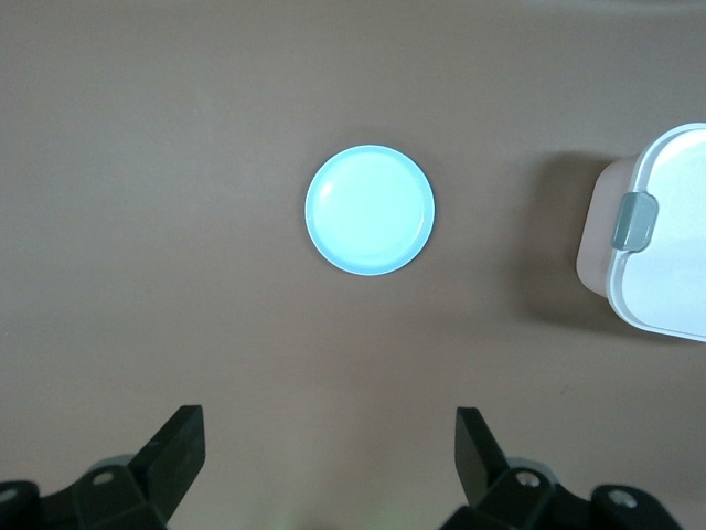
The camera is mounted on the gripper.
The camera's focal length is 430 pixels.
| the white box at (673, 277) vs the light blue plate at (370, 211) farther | light blue plate |
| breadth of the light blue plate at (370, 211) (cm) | 18.8 |
